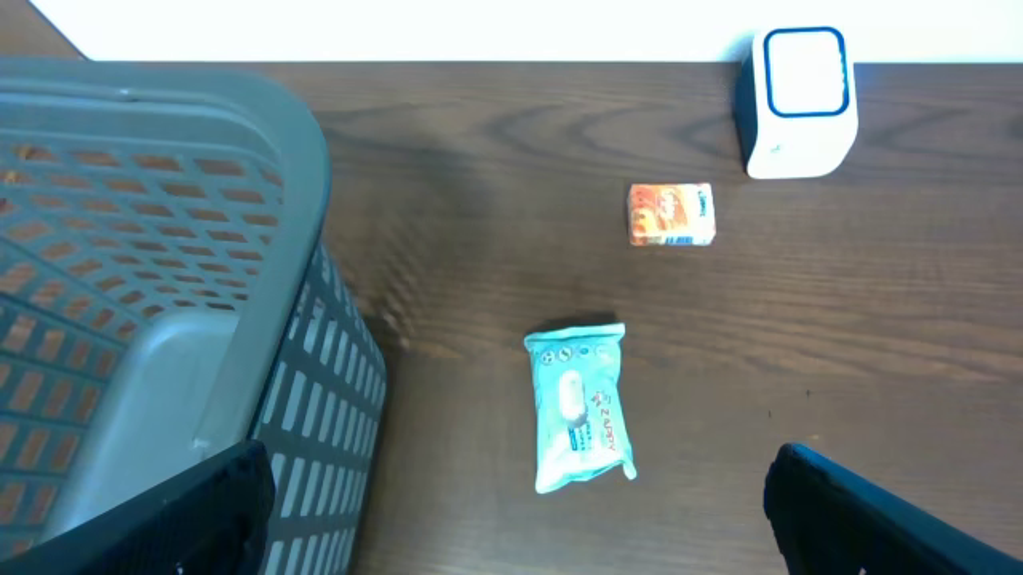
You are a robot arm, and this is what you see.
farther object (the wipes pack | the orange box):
The orange box.
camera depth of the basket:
34.7 centimeters.
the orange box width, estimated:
7.6 centimeters.
